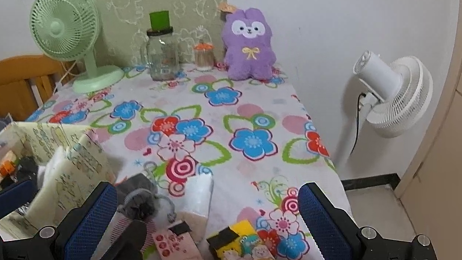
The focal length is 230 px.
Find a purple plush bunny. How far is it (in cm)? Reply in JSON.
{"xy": [246, 35], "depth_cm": 55.7}
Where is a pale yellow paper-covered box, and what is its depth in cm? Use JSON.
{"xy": [85, 166], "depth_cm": 23.7}
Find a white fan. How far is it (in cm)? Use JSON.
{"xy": [397, 100], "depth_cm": 49.0}
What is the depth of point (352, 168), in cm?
97.5
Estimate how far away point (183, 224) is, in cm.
23.8
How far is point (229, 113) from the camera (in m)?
0.449
